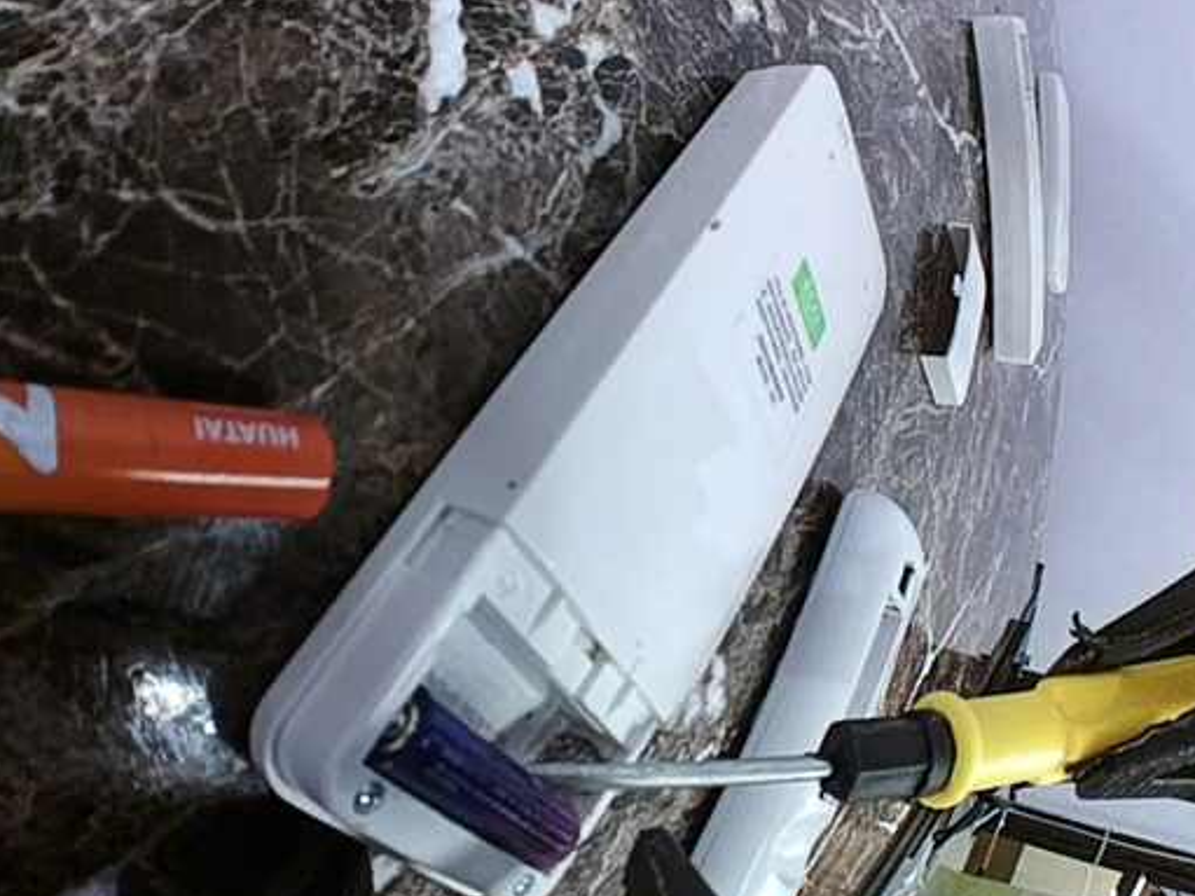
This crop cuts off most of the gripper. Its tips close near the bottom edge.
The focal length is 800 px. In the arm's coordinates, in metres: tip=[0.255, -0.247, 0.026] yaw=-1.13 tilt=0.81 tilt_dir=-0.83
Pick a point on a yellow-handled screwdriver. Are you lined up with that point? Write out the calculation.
Yellow-handled screwdriver: pixel (950, 749)
Where the gripper would land, going straight down: (504, 868)
Gap right in the image ~ 0.057 m
Gap up in the image ~ 0.003 m
Image right, in the arm's axes = (cos(yaw), sin(yaw)) = (cos(-1.13), sin(-1.13)) = (0.427, -0.904)
Image up, in the arm's axes = (-sin(yaw), cos(yaw)) = (0.904, 0.427)
Move = gap right * image right + gap up * image up = 0.057 * (0.427, -0.904) + 0.003 * (0.904, 0.427) = (0.027, -0.050) m
New position = tip + move = (0.255, -0.247) + (0.027, -0.050) = (0.282, -0.297) m
Length of the move = sqrt(0.027**2 + (-0.050)**2) = 0.057 m
Lined up (within 0.02 m)? 0.057 >= 0.02, so no
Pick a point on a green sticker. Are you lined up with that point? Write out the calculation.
Green sticker: pixel (803, 286)
Where the gripper would land, going straight down: (504, 868)
Gap right in the image ~ 0.062 m
Gap up in the image ~ 0.070 m
Image right, in the arm's axes = (cos(yaw), sin(yaw)) = (cos(-1.13), sin(-1.13)) = (0.427, -0.904)
Image up, in the arm's axes = (-sin(yaw), cos(yaw)) = (0.904, 0.427)
Move = gap right * image right + gap up * image up = 0.062 * (0.427, -0.904) + 0.070 * (0.904, 0.427) = (0.090, -0.026) m
New position = tip + move = (0.255, -0.247) + (0.090, -0.026) = (0.345, -0.273) m
Length of the move = sqrt(0.090**2 + (-0.026)**2) = 0.094 m
Lined up (within 0.02 m)? 0.094 >= 0.02, so no
